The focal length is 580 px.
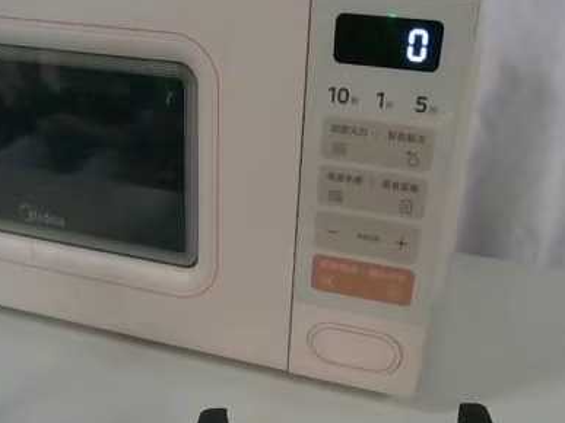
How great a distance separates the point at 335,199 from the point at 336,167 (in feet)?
0.06

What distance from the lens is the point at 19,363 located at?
0.38 metres

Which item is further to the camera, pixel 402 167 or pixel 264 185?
pixel 264 185

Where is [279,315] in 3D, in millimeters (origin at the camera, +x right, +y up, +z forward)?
(-1, -65, 356)

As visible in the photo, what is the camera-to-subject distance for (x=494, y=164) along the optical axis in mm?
639

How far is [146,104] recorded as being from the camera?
1.120 ft

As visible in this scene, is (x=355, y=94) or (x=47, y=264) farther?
(x=47, y=264)

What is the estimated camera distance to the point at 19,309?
443 mm

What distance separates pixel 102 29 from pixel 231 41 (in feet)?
0.25

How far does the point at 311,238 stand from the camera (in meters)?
0.33

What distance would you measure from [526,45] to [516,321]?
11.83 inches

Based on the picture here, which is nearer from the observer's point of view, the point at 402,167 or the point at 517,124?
the point at 402,167

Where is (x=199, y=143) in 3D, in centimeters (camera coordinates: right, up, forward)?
(-4.8, 3.9, 33.8)

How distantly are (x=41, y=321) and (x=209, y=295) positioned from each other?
14.9 centimetres

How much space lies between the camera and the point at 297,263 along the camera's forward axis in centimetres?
33.9

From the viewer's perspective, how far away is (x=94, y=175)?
1.221 feet

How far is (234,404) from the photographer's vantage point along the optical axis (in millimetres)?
356
